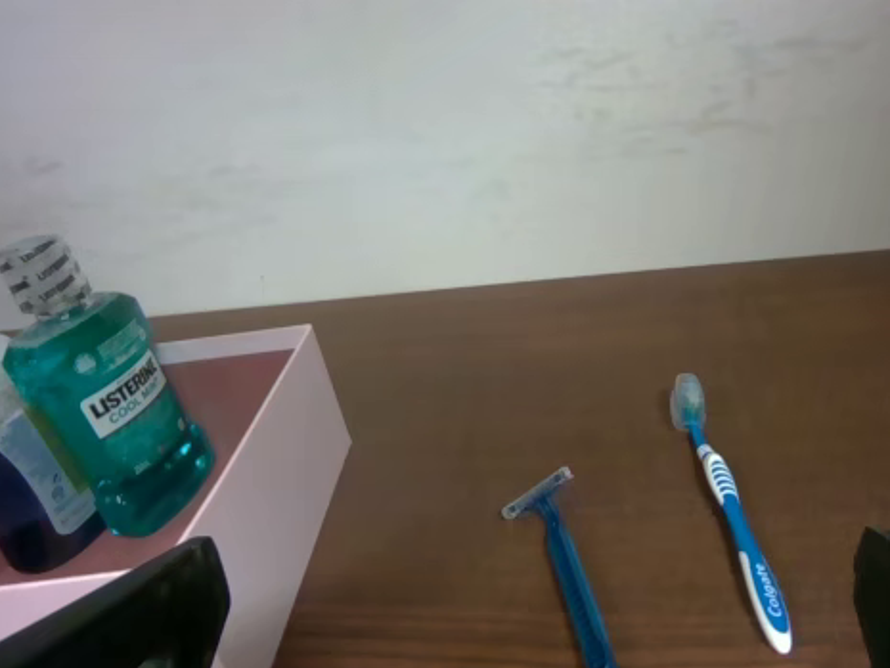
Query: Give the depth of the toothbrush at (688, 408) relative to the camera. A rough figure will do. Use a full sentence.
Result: The estimated depth of the toothbrush at (688, 408) from the camera is 38 centimetres.
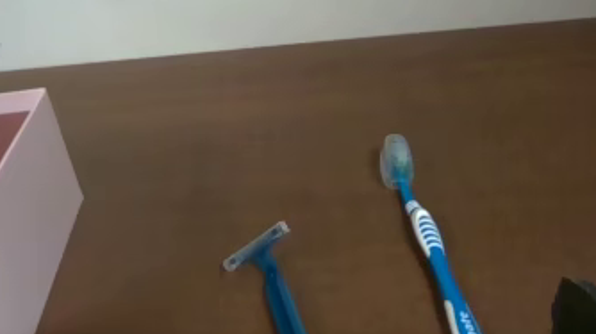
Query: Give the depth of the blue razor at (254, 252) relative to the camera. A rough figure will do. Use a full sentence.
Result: The estimated depth of the blue razor at (254, 252) from the camera is 35 centimetres.
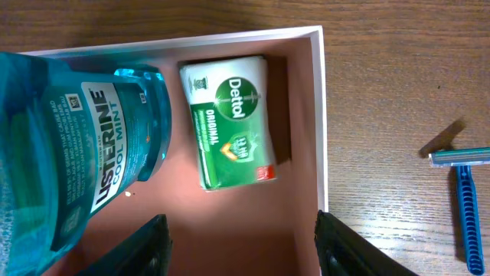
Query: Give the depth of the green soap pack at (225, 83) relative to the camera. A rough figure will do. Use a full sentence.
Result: The estimated depth of the green soap pack at (225, 83) from the camera is 16 centimetres.
